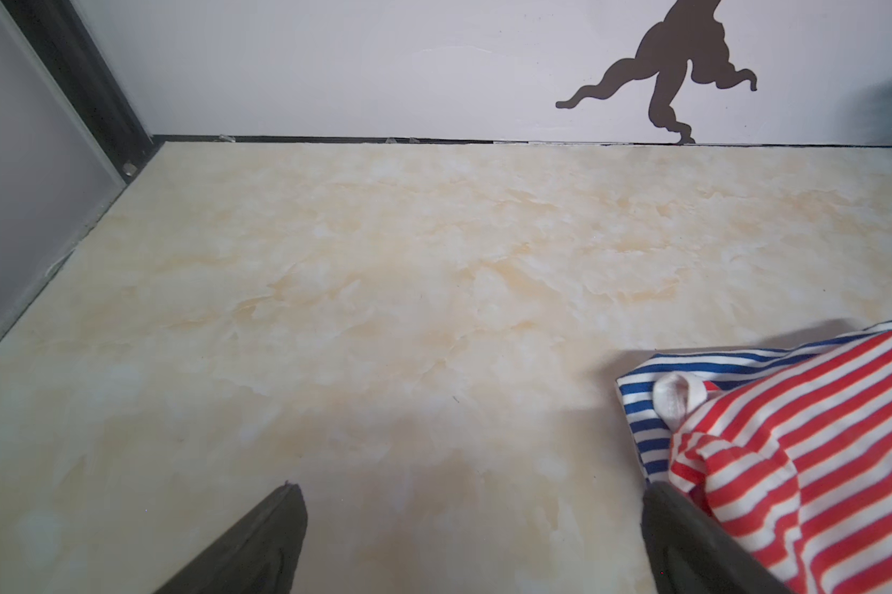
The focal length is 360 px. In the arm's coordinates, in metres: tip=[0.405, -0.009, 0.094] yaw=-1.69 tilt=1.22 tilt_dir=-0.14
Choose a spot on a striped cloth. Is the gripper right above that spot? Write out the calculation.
Striped cloth: pixel (728, 369)
Going straight down, the gripper lands at: (452, 574)
Offset right in the image ~ 0.167 m
Offset up in the image ~ 0.095 m
Image right, in the arm's axes = (cos(yaw), sin(yaw)) = (cos(-1.69), sin(-1.69)) = (-0.119, -0.993)
Image up, in the arm's axes = (-sin(yaw), cos(yaw)) = (0.993, -0.119)
Move = offset right * image right + offset up * image up = 0.167 * (-0.119, -0.993) + 0.095 * (0.993, -0.119) = (0.074, -0.177) m
New position = tip + move = (0.405, -0.009) + (0.074, -0.177) = (0.479, -0.186) m
Distance to move = sqrt(0.074**2 + (-0.177)**2) = 0.192 m
Lined up (within 0.02 m)? 0.192 >= 0.02, so no
